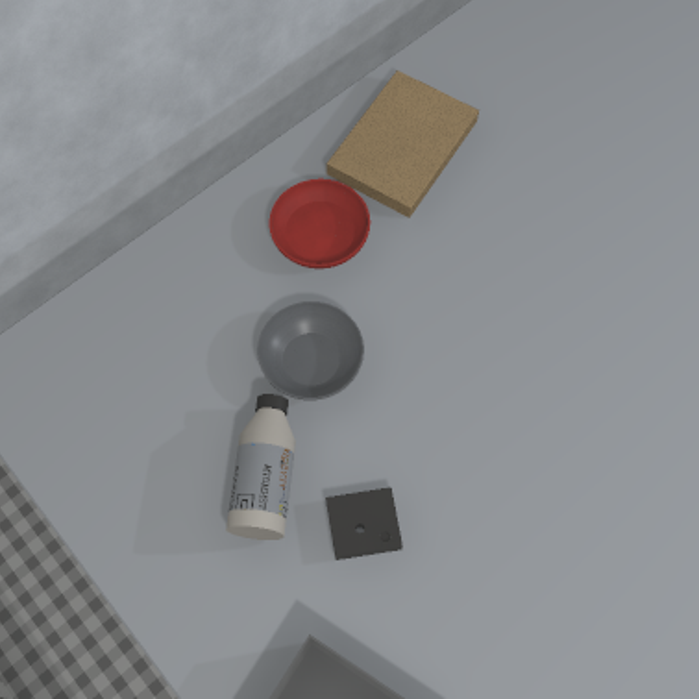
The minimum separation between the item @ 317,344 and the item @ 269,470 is 5 mm.
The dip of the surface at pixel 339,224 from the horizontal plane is 0 degrees.
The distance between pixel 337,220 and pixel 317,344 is 143 mm.
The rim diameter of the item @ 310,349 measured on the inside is 100 mm.
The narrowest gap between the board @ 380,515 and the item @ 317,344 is 92 mm.
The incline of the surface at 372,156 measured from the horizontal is 0 degrees.
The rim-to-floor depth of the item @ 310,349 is 24 mm.
